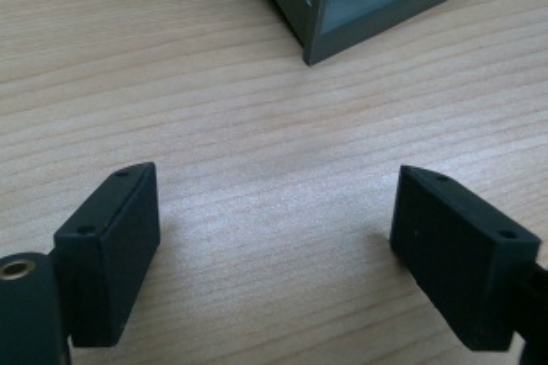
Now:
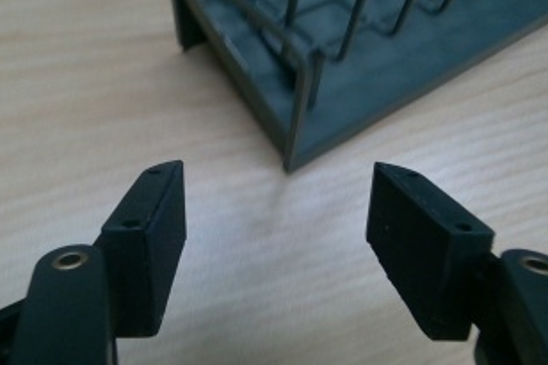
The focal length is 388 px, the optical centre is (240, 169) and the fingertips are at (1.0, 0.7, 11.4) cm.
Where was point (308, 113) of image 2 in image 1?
out of view
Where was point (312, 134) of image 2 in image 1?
[338, 17]
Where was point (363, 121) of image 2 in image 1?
[402, 6]
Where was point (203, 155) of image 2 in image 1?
[210, 45]
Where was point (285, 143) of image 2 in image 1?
[305, 30]
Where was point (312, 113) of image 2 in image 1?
out of view
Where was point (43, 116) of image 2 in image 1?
[31, 5]
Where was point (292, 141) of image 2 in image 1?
[313, 26]
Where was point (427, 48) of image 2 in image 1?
out of view
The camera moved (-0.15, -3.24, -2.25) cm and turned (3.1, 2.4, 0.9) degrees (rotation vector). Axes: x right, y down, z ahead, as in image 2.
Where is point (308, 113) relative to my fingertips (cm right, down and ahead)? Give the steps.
Same point in image 1: out of view, so can't triangulate
Estimated depth ~ 16.1 cm
Right of the camera = (x - centre x) * depth / focal length = (308 - 240) * 16.1 / 388 = 2.8 cm
Down from the camera = (y - centre y) * depth / focal length = (113 - 169) * 16.1 / 388 = -2.3 cm
From the fingertips = (right, down, depth) - fingertips = (2.8, -2.3, 16.1) - (1.0, 0.7, 11.4) = (1.8, -3.0, 4.7) cm
If I closed now, would that point be between the fingertips? no
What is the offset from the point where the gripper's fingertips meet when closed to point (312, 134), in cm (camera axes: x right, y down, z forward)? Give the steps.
Same point in image 1: (338, 17)
Lens distortion: small
Without the rotation = (338, 17) rotated by (-3.1, -2.4, -0.9) degrees = (317, 41)
Parallax in y = 41 - 134 = -93 px
Pixels from centre = 41 - 169 = -128 px
Depth = (focal length * move down - pixels from centre * move ahead) / parallax = (388 * (-3.24) - (-128) * (-2.25)) / (-93) = (-1257.12 - 288) / (-93) = -1545.12 / (-93) = 16.6 cm
Right of the camera = (x - centre x) * depth / focal length = (312 - 240) * 16.6 / 388 = 3.1 cm
Down from the camera = (y - centre y) * depth / focal length = (134 - 169) * 16.6 / 388 = -1.5 cm
From the fingertips = (right, down, depth) - fingertips = (3.1, -1.5, 16.6) - (1.0, 0.7, 11.4) = (2.1, -2.2, 5.2) cm
If I closed now, would that point be between the fingertips? no
